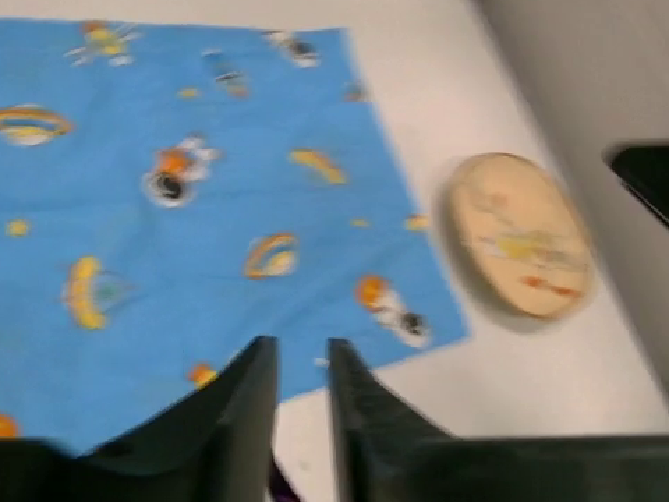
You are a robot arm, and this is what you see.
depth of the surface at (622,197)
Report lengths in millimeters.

Around 716 mm.

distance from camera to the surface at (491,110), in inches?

Roughly 28.4 in.

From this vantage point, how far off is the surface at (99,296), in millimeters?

382 mm.

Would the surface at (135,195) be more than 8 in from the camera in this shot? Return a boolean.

true

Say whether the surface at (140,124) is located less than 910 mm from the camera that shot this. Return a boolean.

true

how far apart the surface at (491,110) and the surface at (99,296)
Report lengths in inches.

21.5 in

